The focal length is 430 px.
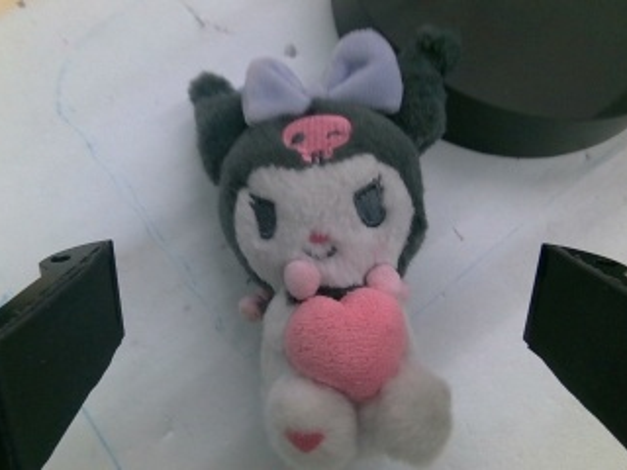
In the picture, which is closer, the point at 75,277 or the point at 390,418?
the point at 75,277

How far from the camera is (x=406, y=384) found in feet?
0.323

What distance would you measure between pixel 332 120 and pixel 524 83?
0.113 metres

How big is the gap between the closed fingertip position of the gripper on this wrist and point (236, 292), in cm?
5.0

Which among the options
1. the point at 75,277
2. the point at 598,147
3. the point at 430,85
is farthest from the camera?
the point at 598,147

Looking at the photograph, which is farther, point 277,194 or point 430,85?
point 430,85

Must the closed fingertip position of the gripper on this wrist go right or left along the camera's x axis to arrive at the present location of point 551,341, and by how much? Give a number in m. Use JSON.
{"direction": "right", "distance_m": 0.049}

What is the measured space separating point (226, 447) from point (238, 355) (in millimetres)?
30

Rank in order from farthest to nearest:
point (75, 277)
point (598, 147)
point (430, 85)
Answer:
1. point (598, 147)
2. point (430, 85)
3. point (75, 277)

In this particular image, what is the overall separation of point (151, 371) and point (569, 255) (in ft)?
0.418

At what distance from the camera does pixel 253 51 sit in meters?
0.180

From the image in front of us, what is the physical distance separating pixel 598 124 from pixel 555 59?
0.173 feet

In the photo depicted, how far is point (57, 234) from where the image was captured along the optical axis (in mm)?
153

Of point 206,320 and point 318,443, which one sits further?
point 206,320

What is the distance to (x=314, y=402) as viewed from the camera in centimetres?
9.7

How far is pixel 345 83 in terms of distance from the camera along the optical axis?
12.5 cm

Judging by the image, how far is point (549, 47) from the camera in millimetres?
192

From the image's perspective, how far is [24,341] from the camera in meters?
0.057

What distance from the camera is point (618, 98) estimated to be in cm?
18.7

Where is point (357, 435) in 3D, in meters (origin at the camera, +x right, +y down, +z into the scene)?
(0.010, 0.047, 0.101)

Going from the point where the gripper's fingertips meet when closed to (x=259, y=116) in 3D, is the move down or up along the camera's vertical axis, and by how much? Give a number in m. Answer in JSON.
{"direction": "up", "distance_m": 0.042}

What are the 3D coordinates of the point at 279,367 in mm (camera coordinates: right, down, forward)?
(-9, 33, 106)

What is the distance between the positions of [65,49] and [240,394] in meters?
0.160

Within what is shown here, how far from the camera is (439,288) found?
159 mm

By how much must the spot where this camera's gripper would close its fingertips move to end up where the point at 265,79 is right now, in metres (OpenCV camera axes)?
(-0.015, -0.054, 0.012)

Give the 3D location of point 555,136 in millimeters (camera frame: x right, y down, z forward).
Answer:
(86, -36, 159)

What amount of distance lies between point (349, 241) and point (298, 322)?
2.4 centimetres
